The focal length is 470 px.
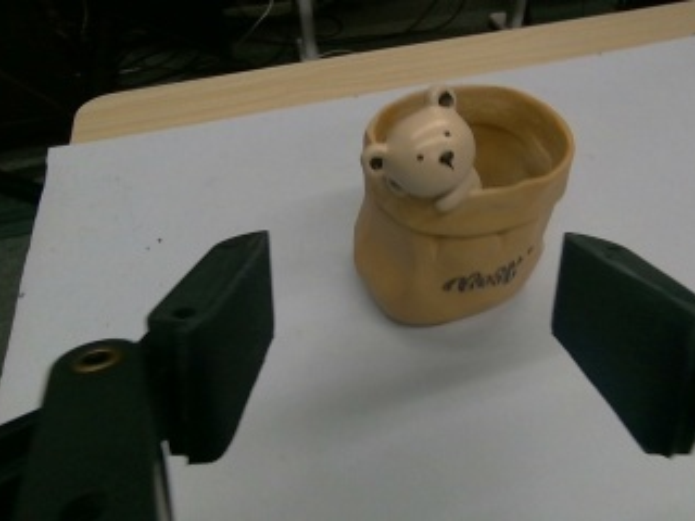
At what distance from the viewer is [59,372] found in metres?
0.069

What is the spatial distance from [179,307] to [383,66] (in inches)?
14.55

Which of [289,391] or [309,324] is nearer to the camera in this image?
[289,391]

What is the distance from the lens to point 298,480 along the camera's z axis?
0.565 ft

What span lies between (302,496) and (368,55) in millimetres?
360

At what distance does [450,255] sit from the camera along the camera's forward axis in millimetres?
183

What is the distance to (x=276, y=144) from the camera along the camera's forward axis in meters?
0.303

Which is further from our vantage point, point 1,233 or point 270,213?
point 1,233

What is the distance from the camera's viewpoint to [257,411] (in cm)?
19.0

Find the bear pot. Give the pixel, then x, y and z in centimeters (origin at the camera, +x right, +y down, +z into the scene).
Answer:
(465,205), at (4.3, -2.0, 16.8)

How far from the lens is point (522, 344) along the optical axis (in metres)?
0.201

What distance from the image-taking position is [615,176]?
0.267 m

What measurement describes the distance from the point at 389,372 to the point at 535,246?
0.268 ft

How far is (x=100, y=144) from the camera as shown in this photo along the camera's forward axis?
0.312 meters

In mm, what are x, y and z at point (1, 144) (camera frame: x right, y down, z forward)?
(-851, -287, 1225)

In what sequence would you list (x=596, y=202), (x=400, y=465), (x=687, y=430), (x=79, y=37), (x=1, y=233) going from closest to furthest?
(x=687, y=430) < (x=400, y=465) < (x=596, y=202) < (x=1, y=233) < (x=79, y=37)

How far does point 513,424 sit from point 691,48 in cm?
36.2

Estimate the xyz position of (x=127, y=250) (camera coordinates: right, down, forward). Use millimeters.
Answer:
(-112, -5, 250)
